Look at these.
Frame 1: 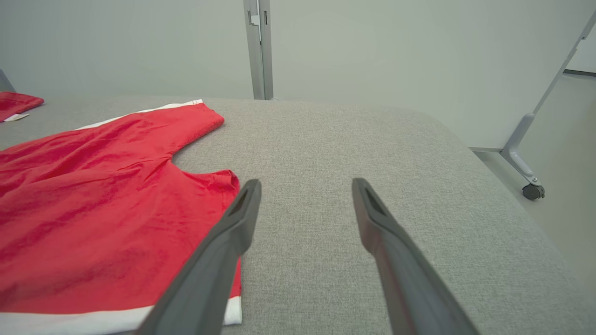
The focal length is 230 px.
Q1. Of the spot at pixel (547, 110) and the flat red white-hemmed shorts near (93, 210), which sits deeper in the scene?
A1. The spot at pixel (547, 110).

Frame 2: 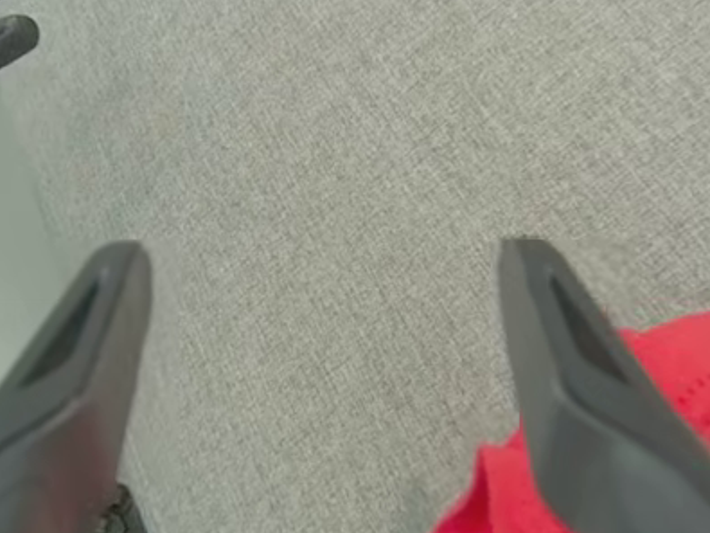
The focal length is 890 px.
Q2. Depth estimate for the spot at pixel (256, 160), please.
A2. 28.6 cm.

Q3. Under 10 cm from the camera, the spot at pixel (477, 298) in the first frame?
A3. Nope.

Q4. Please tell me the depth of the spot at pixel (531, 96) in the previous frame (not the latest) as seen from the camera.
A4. 72.1 cm.

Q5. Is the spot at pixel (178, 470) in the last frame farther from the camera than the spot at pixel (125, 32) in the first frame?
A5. Nope.

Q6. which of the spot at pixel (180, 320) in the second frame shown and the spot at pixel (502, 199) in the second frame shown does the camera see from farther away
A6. The spot at pixel (180, 320) in the second frame shown.

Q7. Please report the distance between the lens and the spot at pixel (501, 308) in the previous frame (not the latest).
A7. 17.3 cm.

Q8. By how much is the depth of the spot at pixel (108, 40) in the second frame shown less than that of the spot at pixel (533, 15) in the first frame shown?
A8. 24.2 cm.

